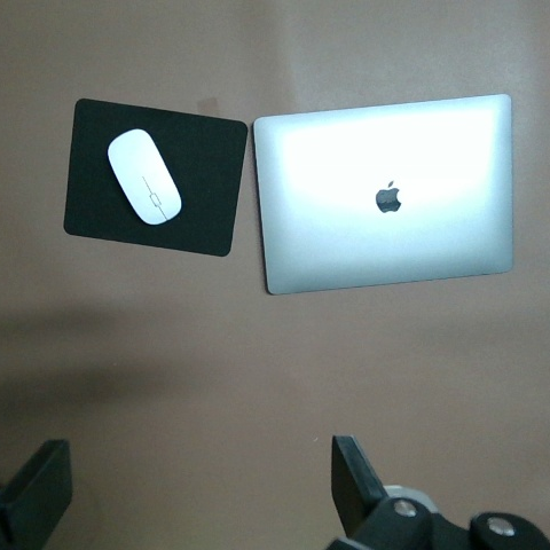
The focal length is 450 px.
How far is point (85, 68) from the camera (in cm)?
51.3
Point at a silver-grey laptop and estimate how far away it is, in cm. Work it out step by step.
Pixel: (390, 194)
Edges: (261, 206), (512, 182)
Apparent span = sqrt((512 - 261)**2 + (206 - 182)**2) = 252 px
Actual span ~ 30.2 cm
Depth = focal length * actual span / apparent span = 450 * 30.2 / 252 = 53.9 cm
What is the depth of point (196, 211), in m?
0.54
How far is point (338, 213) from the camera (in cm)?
53.2
